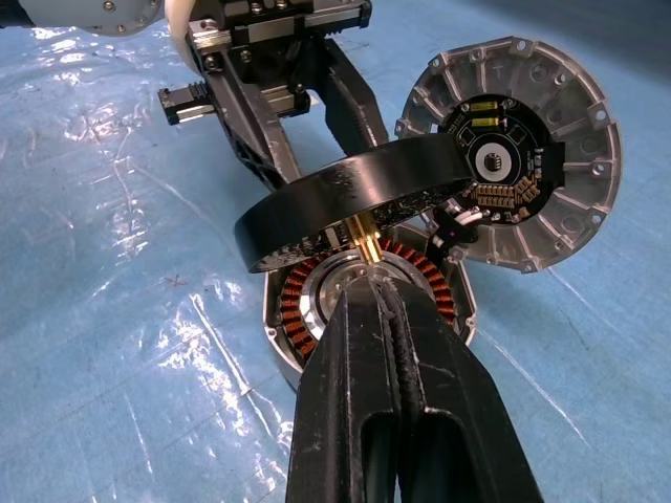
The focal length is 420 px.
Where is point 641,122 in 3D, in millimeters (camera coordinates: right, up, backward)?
(249, 103, -327)

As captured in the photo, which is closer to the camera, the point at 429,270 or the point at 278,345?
the point at 278,345

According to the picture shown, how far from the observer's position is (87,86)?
0.364 metres

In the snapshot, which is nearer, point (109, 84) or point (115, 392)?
point (115, 392)

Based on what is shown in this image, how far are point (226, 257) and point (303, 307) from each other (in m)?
0.079

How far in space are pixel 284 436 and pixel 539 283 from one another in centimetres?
15.7

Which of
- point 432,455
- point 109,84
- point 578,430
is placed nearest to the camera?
point 432,455

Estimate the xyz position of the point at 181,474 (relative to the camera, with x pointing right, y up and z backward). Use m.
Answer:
(-0.060, -0.091, -0.166)

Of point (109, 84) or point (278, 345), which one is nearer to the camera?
point (278, 345)

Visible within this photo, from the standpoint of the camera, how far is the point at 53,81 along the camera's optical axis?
1.212 ft

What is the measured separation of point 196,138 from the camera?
312 millimetres

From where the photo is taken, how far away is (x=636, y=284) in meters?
0.229

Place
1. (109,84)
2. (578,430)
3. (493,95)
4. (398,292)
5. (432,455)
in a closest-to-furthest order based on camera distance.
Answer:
(432,455) → (398,292) → (493,95) → (578,430) → (109,84)

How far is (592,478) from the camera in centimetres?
16.6

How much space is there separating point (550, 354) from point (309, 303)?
0.121 metres

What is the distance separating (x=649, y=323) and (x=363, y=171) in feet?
0.645

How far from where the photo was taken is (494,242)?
0.178 m

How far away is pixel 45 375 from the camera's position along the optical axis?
0.633 feet

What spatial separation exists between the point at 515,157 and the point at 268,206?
0.103 metres

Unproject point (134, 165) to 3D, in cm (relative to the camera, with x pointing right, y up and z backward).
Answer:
(-13.9, 6.1, -29.3)

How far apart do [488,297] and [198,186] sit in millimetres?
194

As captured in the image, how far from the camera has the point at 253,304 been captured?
21.8 cm

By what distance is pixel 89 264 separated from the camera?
0.235m
